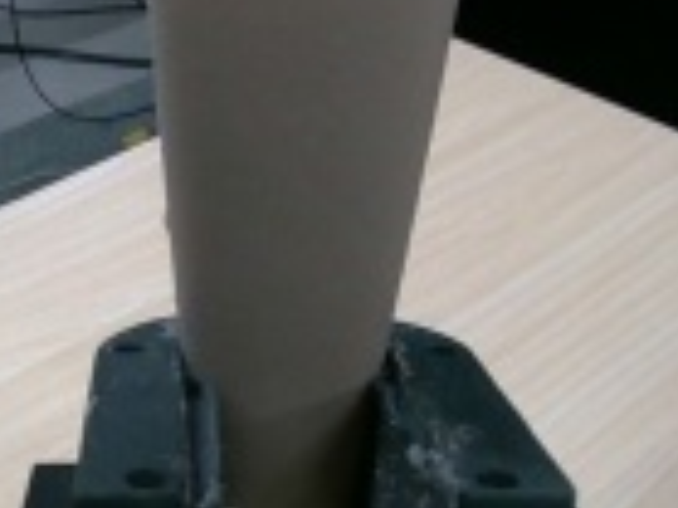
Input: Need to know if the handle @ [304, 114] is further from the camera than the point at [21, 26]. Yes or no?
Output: No.
